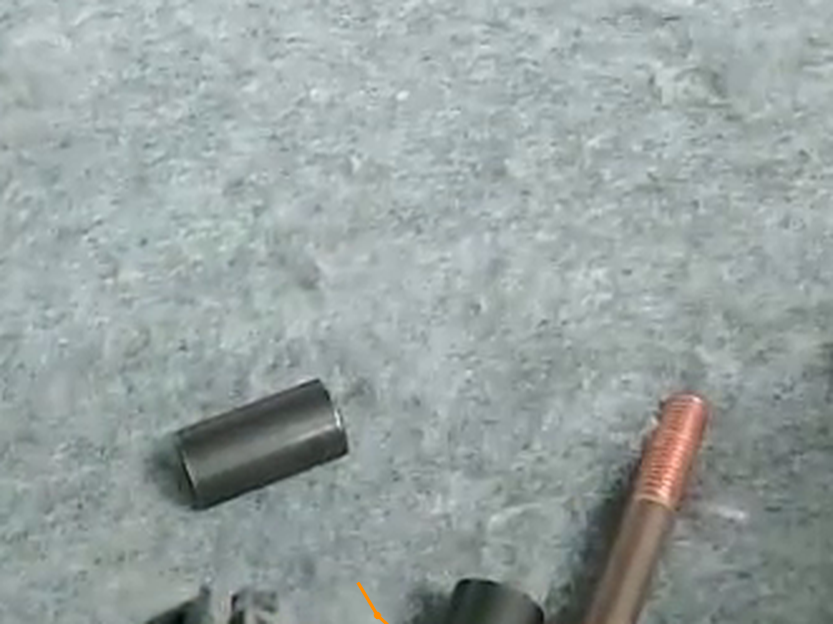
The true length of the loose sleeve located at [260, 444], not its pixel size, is three centimetres.
